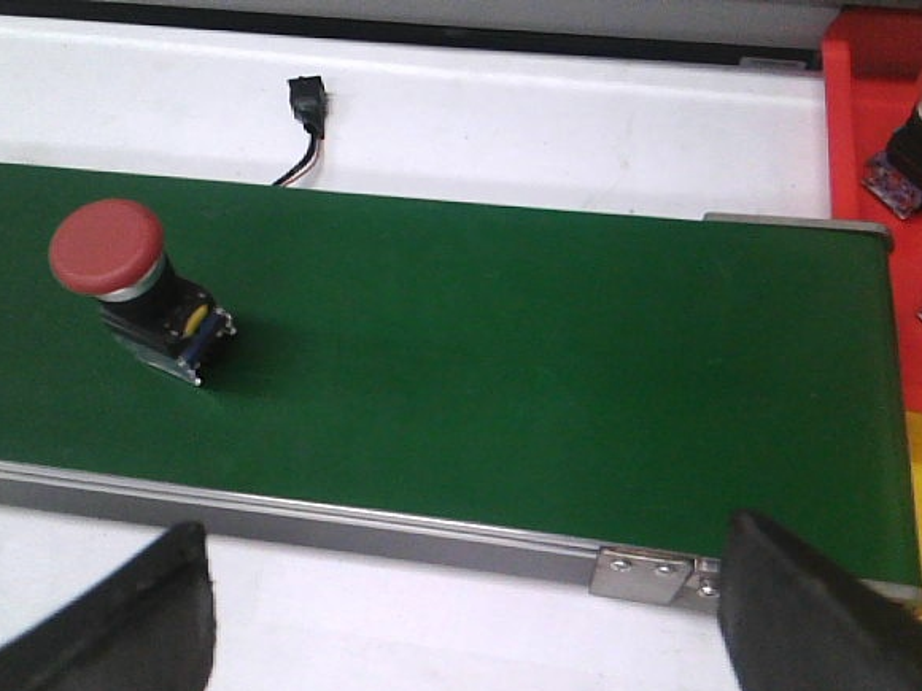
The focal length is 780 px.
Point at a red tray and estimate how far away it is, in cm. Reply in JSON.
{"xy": [875, 51], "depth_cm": 44.2}
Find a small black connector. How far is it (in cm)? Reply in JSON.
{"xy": [306, 88], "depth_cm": 47.3}
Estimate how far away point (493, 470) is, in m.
0.298
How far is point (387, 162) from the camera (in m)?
0.462
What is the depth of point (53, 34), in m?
0.535
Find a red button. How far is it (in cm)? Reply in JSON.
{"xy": [108, 242], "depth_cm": 25.9}
